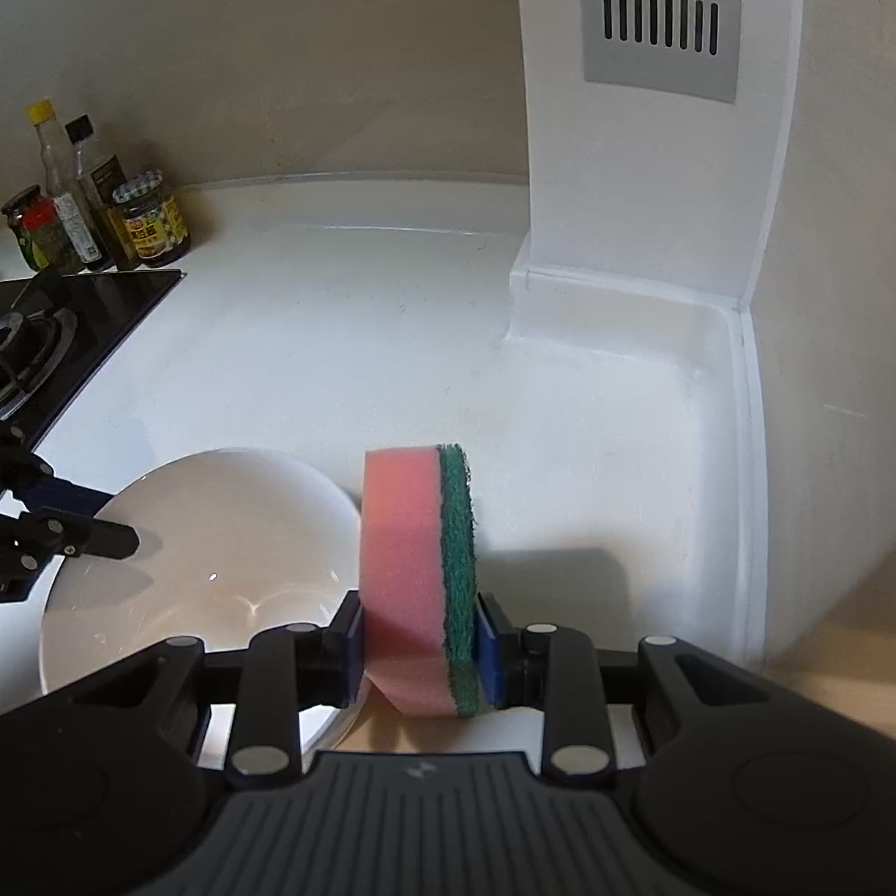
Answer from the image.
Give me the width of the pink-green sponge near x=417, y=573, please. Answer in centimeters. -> Looks like 2.9 centimeters.
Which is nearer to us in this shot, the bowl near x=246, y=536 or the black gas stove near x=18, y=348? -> I'd say the bowl.
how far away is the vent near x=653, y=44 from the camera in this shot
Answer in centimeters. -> 19.4 centimeters.
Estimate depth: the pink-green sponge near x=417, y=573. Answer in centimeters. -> Maybe 13.5 centimeters.
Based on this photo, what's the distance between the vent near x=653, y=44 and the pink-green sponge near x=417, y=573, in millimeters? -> About 272 millimeters.
